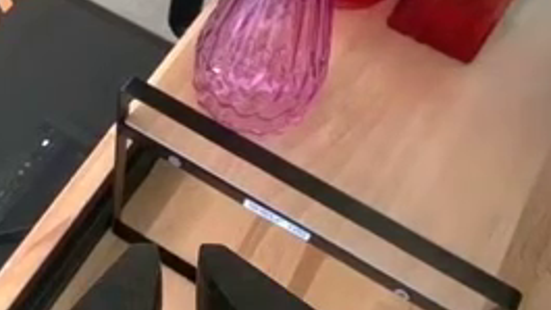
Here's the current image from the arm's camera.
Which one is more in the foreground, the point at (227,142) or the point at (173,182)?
The point at (227,142).
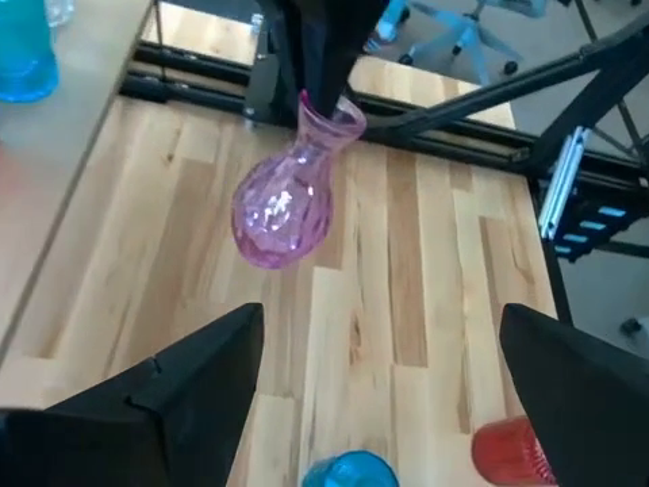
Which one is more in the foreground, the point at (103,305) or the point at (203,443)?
The point at (203,443).
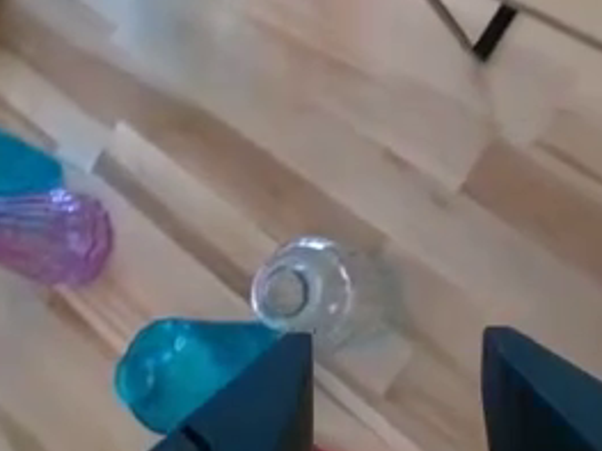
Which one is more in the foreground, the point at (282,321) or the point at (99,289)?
The point at (282,321).
